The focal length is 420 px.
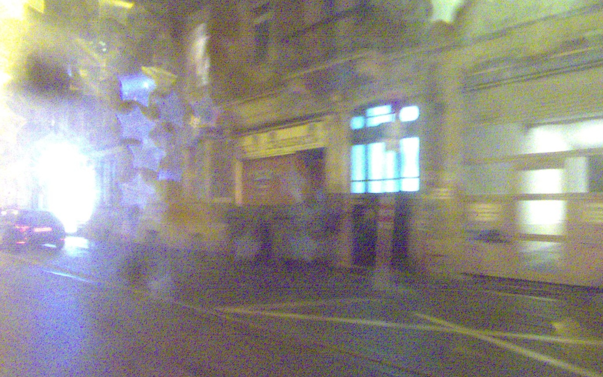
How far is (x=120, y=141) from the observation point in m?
18.0

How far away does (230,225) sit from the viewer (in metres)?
10.9

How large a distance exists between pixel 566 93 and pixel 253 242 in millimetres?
7233

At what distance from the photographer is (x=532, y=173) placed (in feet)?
22.8

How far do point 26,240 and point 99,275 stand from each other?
714cm

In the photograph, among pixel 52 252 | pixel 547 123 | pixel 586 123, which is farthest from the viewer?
pixel 52 252

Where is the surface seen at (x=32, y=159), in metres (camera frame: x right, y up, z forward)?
(-16.02, 1.63, 26.19)

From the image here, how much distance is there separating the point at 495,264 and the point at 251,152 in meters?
7.24

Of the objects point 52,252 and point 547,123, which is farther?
point 52,252

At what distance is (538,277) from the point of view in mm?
6759

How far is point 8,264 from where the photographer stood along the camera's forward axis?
12.3m

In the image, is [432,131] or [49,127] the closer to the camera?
[432,131]

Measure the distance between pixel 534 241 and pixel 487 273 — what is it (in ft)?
3.29

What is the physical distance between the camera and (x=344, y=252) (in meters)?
9.43

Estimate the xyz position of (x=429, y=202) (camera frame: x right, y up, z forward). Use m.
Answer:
(2.49, -0.27, 7.92)

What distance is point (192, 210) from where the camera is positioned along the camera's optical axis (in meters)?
14.2

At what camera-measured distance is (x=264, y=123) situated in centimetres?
1170

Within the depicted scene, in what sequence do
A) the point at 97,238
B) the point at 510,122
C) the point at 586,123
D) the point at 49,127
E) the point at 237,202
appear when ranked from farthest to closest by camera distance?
1. the point at 49,127
2. the point at 97,238
3. the point at 237,202
4. the point at 510,122
5. the point at 586,123

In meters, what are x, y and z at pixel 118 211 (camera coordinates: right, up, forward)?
(-7.72, -0.94, 18.19)

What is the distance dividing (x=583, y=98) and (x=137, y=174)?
50.9 feet

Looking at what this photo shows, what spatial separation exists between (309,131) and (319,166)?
1.05 meters

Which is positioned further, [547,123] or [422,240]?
[422,240]

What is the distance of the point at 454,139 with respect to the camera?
7.80 m
